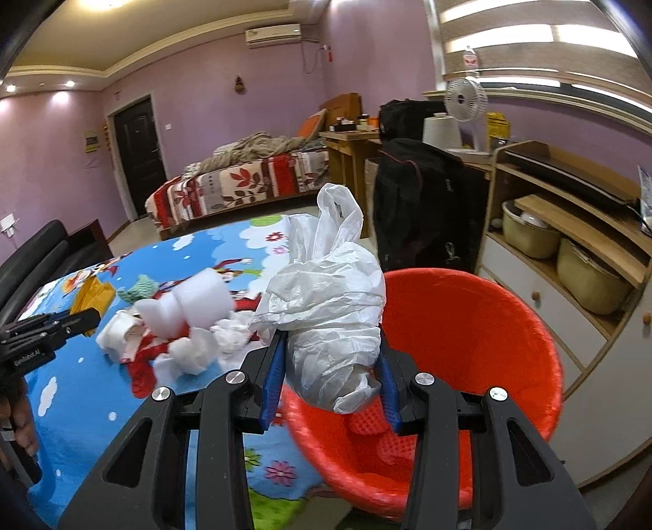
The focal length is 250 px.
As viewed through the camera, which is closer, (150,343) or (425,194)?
(150,343)

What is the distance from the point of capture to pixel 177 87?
98.14 inches

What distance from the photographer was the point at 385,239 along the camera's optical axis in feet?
3.230

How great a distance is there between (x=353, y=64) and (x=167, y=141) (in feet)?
9.542

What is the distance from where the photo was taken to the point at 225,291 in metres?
0.293

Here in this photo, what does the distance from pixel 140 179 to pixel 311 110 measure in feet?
9.809

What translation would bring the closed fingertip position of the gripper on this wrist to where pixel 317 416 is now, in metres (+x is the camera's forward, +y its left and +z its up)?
(0.069, 0.010, -0.096)

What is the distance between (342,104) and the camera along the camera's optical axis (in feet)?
7.065

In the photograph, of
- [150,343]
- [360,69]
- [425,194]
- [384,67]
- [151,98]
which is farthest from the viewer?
[151,98]

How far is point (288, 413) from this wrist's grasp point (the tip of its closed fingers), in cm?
9.1

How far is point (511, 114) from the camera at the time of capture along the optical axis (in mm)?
614

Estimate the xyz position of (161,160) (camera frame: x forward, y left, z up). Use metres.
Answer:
(3.067, 2.639, 1.722)

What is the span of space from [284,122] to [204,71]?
61.02 inches

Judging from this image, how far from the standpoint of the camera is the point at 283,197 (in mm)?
2282

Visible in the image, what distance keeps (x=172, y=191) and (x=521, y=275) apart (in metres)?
2.601

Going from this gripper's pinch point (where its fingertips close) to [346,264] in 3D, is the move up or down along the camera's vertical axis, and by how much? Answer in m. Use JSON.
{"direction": "up", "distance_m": 0.039}

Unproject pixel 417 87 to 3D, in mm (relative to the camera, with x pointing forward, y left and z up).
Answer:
(1134, -531, 1081)

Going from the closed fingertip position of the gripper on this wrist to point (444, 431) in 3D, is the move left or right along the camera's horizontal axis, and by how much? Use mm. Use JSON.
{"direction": "right", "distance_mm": 30}

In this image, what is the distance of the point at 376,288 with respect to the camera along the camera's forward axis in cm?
10.6

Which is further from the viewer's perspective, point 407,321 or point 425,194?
point 425,194

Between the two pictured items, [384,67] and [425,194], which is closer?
[425,194]

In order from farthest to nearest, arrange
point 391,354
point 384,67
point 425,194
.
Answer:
point 384,67 → point 425,194 → point 391,354

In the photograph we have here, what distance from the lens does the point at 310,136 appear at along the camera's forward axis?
9.090ft

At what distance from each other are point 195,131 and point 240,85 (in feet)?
3.124

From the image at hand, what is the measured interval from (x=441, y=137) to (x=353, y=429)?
3.082 ft

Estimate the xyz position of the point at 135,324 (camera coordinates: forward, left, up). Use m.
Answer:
(0.257, 0.255, -0.073)

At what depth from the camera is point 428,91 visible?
1006 mm
